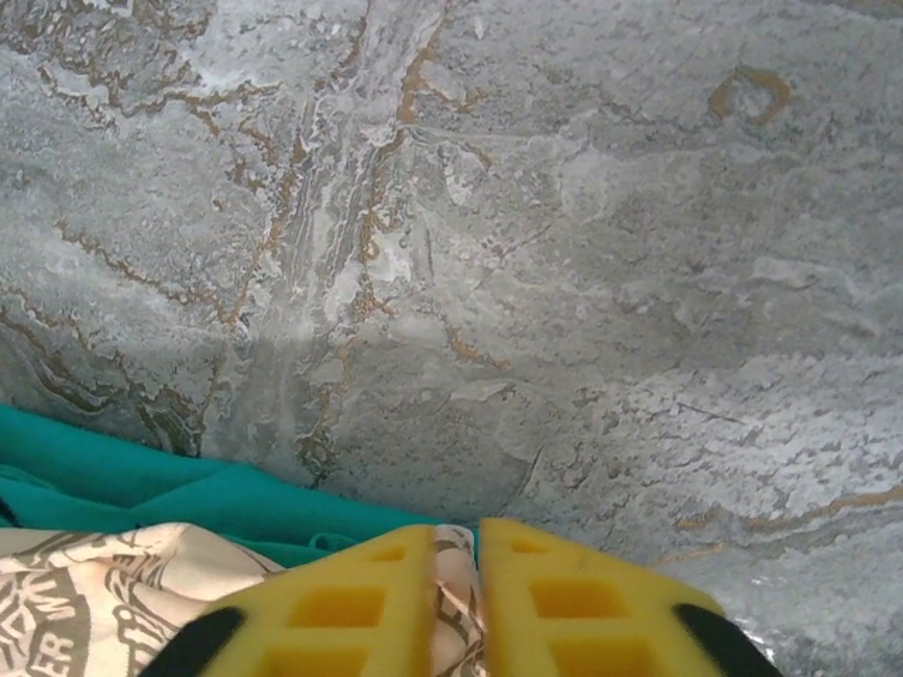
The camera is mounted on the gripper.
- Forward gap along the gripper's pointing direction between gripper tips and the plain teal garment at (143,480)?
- 5.6 centimetres.
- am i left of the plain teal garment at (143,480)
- No.
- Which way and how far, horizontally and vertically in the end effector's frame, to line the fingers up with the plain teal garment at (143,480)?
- Left by 9.0 centimetres and down by 3.2 centimetres.
